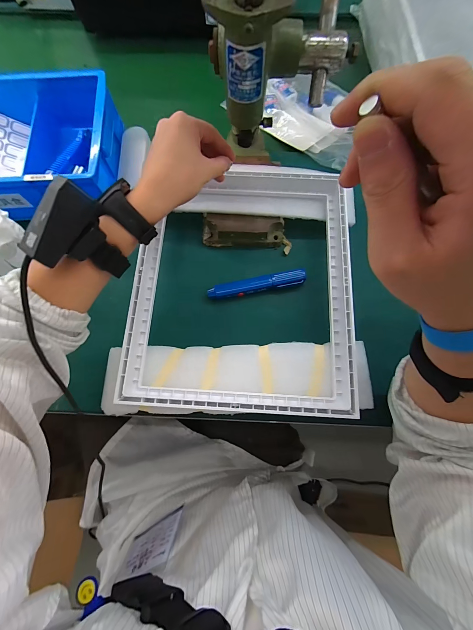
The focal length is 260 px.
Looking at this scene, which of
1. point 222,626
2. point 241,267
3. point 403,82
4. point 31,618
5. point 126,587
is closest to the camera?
point 403,82

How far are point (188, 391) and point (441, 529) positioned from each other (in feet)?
0.844

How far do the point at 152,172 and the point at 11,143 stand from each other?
0.371m

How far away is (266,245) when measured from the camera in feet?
1.335

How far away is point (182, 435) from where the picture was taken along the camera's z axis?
0.528 m

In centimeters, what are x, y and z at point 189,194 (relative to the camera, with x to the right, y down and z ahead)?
(-5.2, -13.2, 28.4)

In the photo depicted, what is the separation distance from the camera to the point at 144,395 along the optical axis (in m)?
0.309

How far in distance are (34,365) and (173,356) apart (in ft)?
0.460

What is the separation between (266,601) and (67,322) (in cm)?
28.8

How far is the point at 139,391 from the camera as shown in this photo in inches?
12.20

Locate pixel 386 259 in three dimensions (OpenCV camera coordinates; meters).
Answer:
(0.071, -0.026, 0.124)

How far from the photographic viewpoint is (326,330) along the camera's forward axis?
0.336 meters

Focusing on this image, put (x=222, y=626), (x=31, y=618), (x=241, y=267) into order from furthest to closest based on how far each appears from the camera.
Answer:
(x=241, y=267) > (x=222, y=626) > (x=31, y=618)

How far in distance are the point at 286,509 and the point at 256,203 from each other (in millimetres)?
393

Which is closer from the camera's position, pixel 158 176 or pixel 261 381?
pixel 158 176

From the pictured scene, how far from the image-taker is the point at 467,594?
18.3cm

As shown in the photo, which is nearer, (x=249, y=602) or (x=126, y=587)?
(x=249, y=602)

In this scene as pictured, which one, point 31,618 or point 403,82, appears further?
point 31,618

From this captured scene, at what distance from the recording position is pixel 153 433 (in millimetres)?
531

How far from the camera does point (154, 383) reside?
319mm

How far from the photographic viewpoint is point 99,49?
1.892 ft

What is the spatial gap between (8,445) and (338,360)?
32.8cm

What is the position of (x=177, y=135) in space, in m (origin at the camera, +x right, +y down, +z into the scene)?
(-0.060, -0.181, 0.261)
